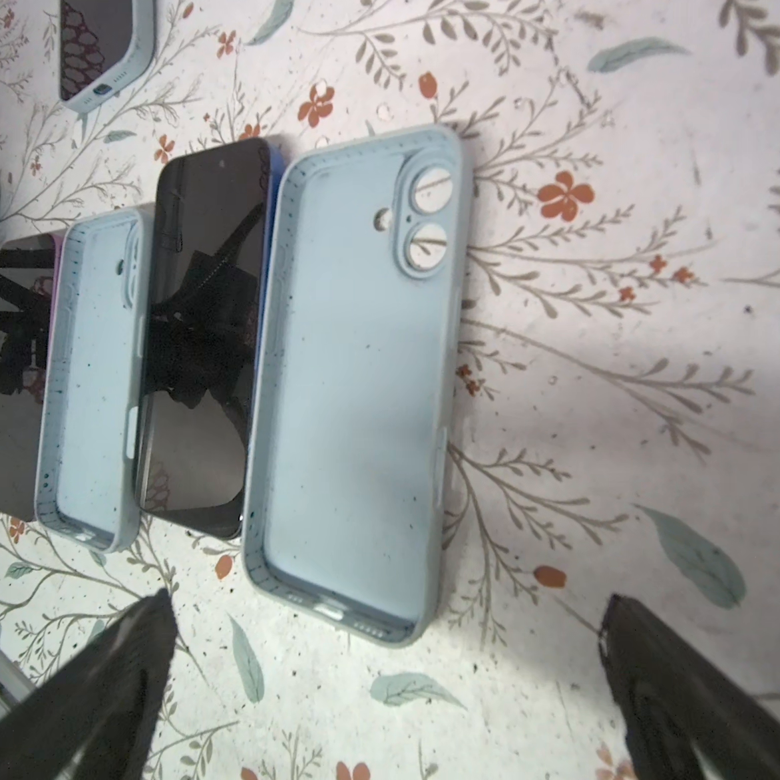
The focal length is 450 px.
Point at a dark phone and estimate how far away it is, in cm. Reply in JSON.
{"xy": [216, 185], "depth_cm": 18.4}
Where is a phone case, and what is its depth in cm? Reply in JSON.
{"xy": [345, 476], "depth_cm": 15.6}
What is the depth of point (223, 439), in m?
0.176
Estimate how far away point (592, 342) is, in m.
0.122
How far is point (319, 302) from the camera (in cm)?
16.8
